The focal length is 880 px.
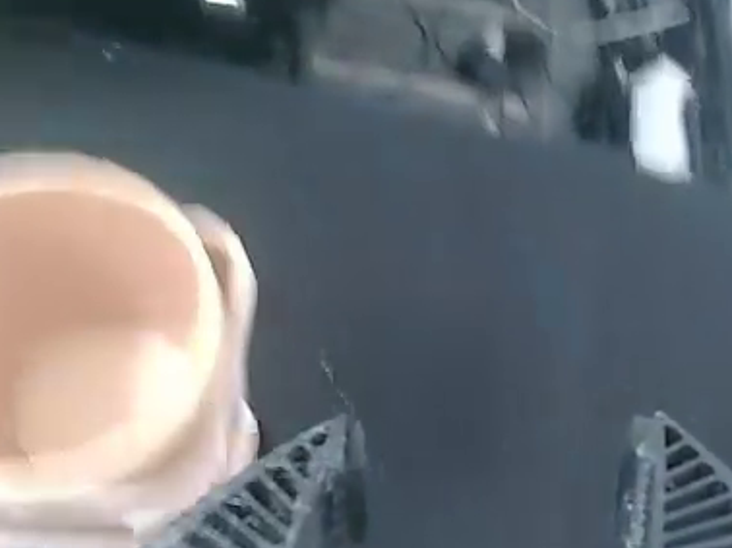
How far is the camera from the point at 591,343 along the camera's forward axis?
1.262 feet

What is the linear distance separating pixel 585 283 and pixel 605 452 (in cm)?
8.0

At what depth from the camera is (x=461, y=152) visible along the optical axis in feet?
1.41

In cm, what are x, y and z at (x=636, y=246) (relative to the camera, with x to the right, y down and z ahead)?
(12.8, -1.3, 40.9)

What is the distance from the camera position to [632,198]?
422 mm

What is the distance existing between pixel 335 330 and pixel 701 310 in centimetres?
16.8

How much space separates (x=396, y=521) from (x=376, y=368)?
0.212 ft

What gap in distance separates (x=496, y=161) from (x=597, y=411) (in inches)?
5.22

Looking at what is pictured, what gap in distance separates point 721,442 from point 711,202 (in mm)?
124

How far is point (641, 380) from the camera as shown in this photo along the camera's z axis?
37.7 centimetres

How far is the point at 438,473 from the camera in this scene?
1.162 ft

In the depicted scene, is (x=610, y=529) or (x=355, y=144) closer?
(x=610, y=529)

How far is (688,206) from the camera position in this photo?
422mm

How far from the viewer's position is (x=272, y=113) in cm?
43.4

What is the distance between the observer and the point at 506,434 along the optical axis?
363mm

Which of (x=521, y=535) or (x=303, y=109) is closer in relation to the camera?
(x=521, y=535)

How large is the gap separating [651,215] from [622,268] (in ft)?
0.12

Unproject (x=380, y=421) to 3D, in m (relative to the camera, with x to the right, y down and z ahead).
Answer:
(0.006, 0.061, 0.363)

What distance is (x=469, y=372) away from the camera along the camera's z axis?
375 mm

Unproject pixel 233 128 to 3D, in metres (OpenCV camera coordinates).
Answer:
(-0.063, -0.070, 0.428)
